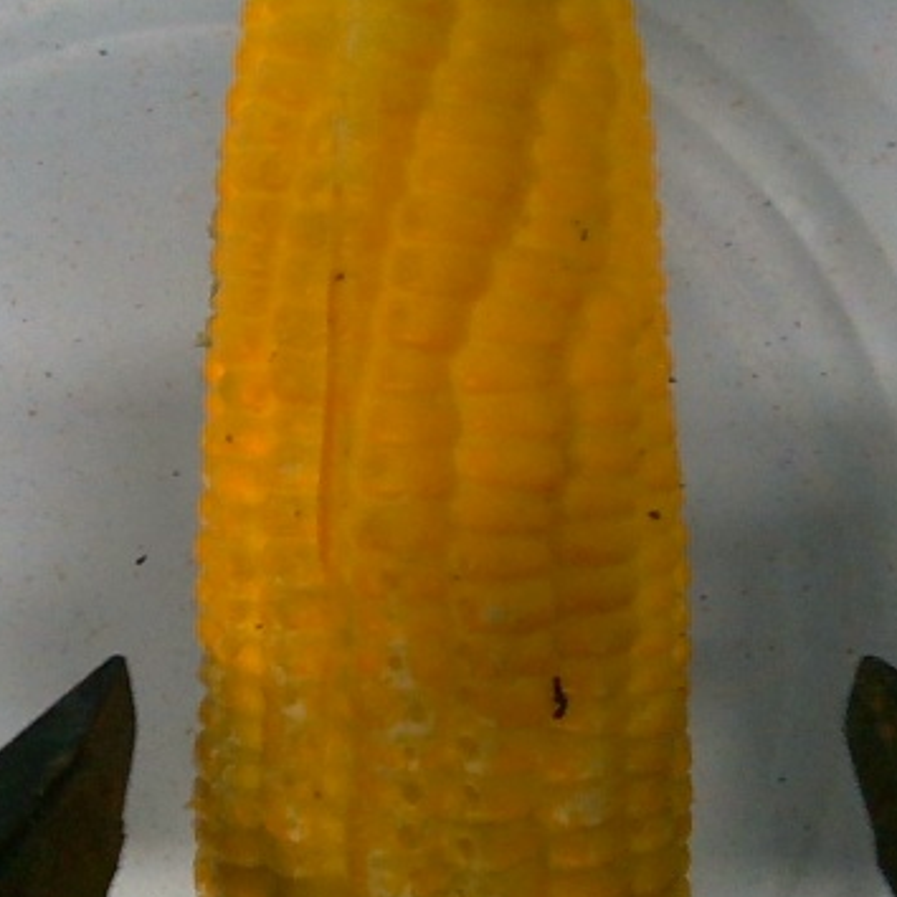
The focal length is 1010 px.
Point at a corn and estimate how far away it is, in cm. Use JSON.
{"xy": [447, 758], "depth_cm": 8.2}
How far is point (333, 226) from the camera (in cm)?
8.4
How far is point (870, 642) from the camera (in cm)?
12.6
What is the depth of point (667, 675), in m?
0.090
